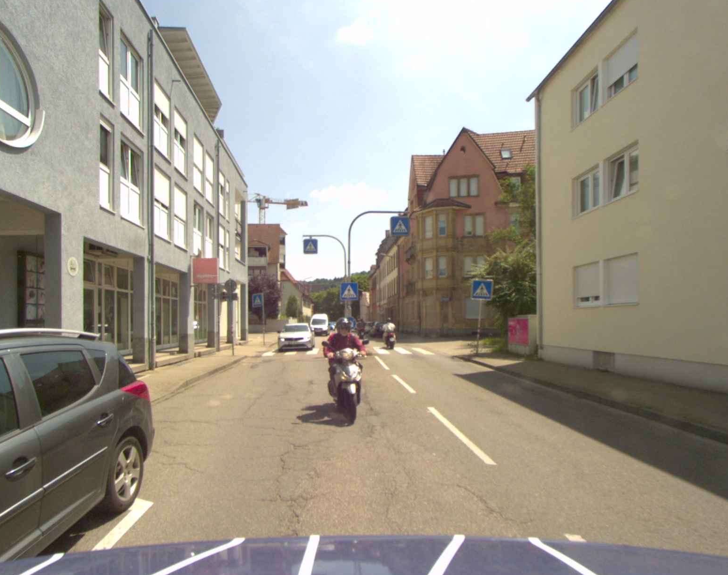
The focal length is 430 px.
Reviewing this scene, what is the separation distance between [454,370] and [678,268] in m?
6.54

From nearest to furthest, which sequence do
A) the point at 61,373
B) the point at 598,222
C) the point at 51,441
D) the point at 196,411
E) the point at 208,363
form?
1. the point at 51,441
2. the point at 61,373
3. the point at 196,411
4. the point at 598,222
5. the point at 208,363

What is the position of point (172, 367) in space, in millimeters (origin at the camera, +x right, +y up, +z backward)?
(-6643, -2735, -13793)

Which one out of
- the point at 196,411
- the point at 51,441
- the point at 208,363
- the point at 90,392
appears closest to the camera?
the point at 51,441

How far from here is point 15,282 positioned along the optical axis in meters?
8.82

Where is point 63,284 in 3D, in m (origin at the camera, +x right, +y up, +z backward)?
(-6.20, 0.08, -8.11)

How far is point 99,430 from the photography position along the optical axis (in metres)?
2.97

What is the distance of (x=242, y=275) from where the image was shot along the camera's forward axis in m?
26.4

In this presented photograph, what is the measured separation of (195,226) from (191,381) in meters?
8.73

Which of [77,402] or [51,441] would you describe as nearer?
[51,441]

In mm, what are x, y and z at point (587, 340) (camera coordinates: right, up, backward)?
(6434, -1615, -13364)

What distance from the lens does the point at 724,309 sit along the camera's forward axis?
29.5 ft

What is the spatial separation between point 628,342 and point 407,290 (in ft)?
104

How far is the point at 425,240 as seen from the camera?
37330mm

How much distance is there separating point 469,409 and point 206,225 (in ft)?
48.7

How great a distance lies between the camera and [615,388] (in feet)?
35.0

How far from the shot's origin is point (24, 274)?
897 cm

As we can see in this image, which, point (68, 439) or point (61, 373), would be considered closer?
point (68, 439)

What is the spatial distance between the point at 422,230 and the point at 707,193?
28.3m

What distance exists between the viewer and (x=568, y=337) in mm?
14369

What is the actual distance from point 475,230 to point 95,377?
35676 millimetres

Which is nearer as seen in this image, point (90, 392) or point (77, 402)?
point (77, 402)

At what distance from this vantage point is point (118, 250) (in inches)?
412
